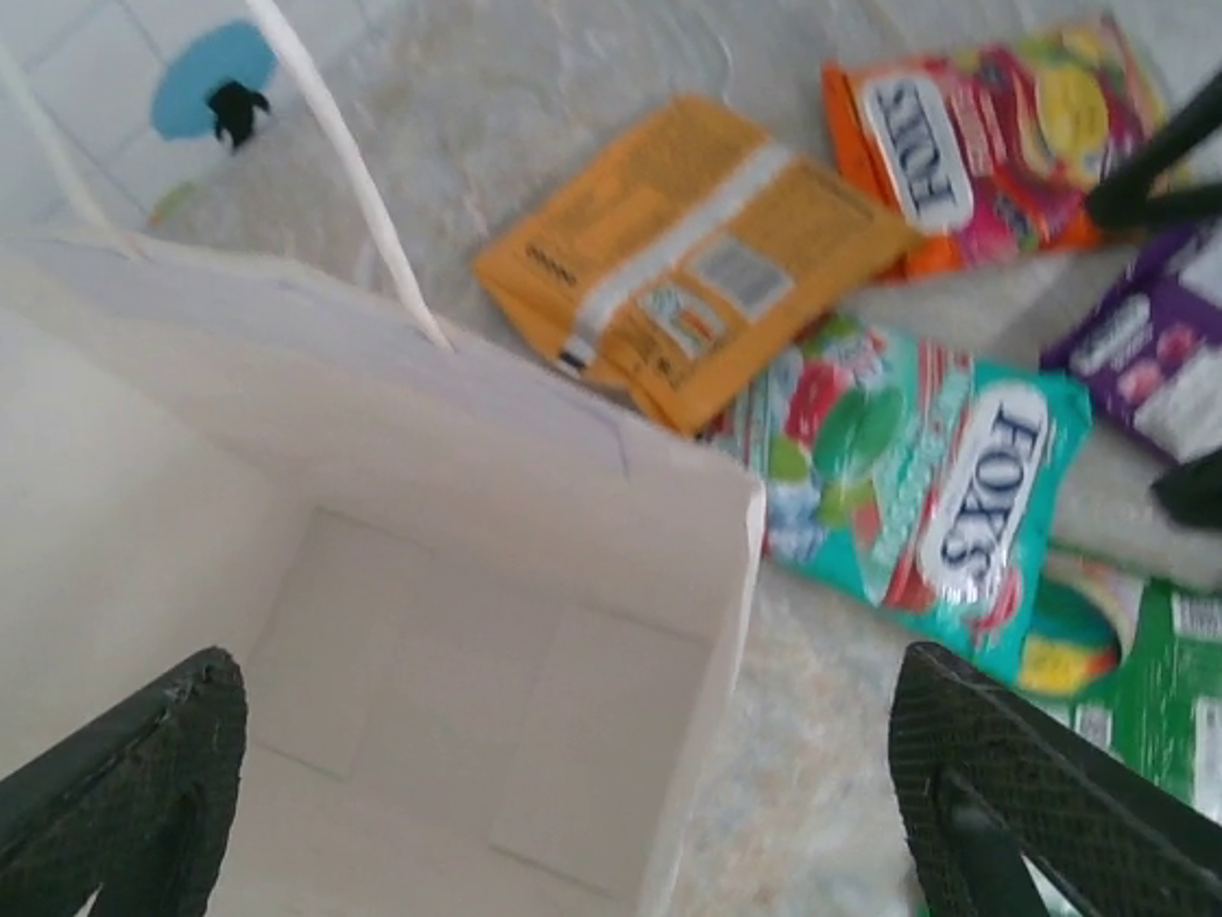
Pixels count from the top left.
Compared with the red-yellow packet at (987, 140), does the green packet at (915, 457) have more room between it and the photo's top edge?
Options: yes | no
yes
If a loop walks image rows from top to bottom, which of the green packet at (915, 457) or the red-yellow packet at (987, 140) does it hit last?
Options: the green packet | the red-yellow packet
the green packet
